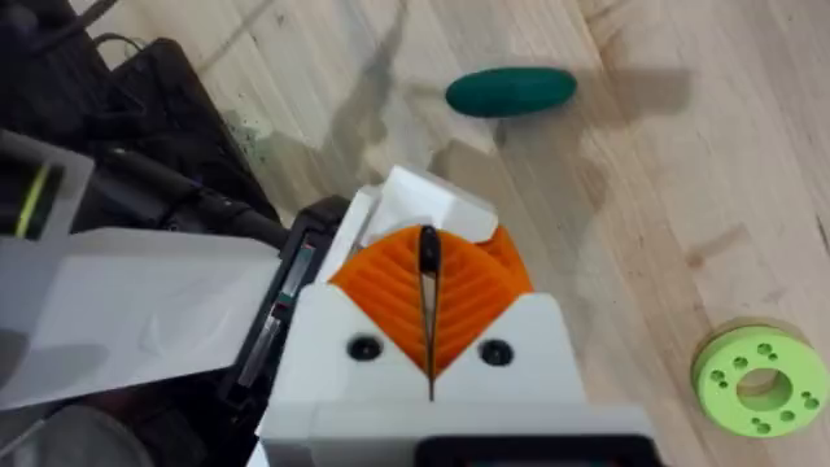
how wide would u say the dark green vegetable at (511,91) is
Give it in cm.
3.5 cm

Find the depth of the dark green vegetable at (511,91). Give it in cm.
33.9 cm

